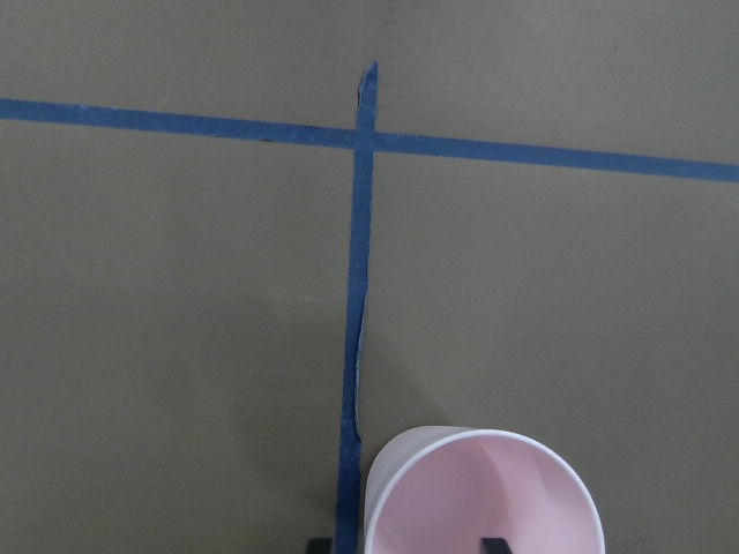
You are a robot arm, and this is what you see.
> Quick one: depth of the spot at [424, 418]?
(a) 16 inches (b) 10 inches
(b) 10 inches
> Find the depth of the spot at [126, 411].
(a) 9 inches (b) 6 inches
(a) 9 inches
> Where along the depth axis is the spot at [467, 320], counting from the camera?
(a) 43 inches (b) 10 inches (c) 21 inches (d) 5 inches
(b) 10 inches
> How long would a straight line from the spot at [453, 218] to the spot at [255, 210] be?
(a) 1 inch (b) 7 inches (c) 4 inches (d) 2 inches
(c) 4 inches
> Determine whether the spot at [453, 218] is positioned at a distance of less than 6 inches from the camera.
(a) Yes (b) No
(b) No
